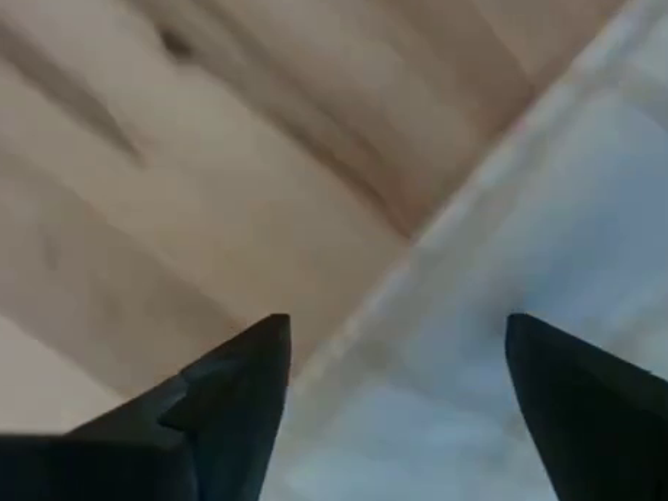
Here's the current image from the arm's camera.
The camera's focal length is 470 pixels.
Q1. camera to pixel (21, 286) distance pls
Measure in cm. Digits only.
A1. 14.8

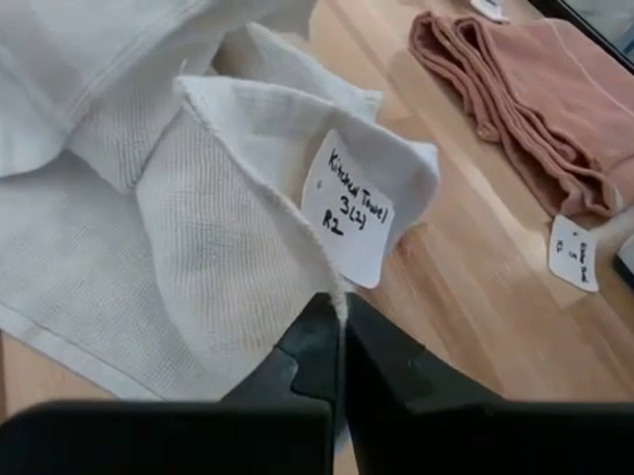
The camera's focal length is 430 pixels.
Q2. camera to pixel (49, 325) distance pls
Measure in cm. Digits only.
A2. 15.9

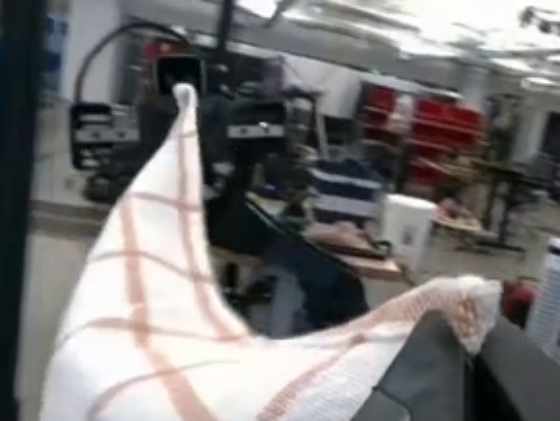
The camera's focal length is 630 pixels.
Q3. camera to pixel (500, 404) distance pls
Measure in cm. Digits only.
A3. 7.0

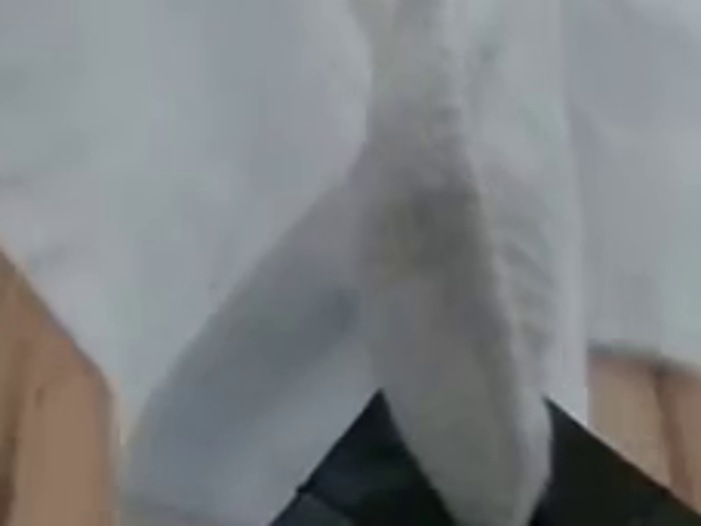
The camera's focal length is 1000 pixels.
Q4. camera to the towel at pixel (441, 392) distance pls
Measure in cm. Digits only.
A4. 8.8

